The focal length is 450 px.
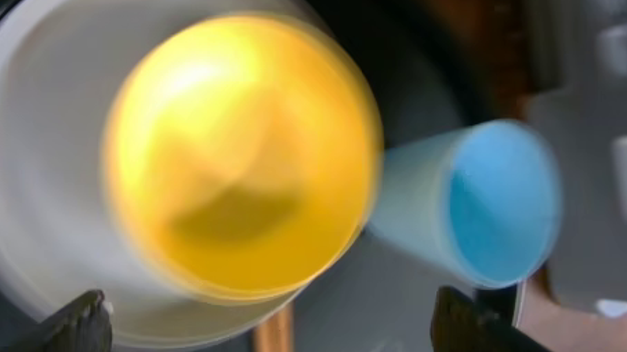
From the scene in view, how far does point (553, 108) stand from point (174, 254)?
0.288 m

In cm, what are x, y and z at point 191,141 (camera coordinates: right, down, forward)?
(-6.2, -1.8, 22.2)

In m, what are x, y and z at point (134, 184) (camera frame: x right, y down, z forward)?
(-0.080, 0.004, 0.195)

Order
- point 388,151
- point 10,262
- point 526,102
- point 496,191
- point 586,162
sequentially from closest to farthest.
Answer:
point 10,262 → point 496,191 → point 388,151 → point 586,162 → point 526,102

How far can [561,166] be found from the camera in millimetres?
344

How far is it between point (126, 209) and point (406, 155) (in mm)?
146

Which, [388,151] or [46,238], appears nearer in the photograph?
[46,238]

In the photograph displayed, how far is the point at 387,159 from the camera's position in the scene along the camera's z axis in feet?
0.874

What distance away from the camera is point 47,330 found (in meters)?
0.071

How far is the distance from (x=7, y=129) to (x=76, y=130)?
29 millimetres

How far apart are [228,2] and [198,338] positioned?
0.551 feet

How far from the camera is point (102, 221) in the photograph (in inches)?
8.28

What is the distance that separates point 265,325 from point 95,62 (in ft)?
0.539

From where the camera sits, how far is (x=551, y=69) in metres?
0.340

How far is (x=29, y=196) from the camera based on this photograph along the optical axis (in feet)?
0.634

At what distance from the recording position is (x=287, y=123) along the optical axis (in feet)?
0.798

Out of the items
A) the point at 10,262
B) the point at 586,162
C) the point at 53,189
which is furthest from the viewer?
the point at 586,162

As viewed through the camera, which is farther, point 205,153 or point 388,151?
point 388,151

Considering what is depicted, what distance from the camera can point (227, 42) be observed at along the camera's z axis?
202 millimetres

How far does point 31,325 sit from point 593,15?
37.7cm

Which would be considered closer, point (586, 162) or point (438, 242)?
point (438, 242)

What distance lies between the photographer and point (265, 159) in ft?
0.785

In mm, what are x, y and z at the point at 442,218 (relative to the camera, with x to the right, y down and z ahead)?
(56, 19, 204)
